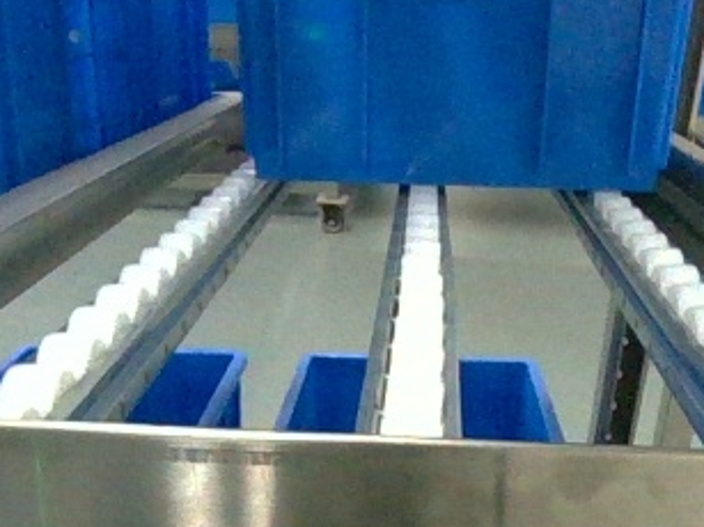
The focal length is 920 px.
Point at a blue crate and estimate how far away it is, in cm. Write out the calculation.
Pixel: (425, 67)
Endpoints: (244, 69), (679, 69)
Span in pixels = 679 - 244 = 435 px
True span ≈ 31.9 cm
Depth = focal length · true span / span in pixels = 920 · 31.9 / 435 = 67.5 cm
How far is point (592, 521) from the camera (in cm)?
25.1
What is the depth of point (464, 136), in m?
0.695
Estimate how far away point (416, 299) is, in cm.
45.0
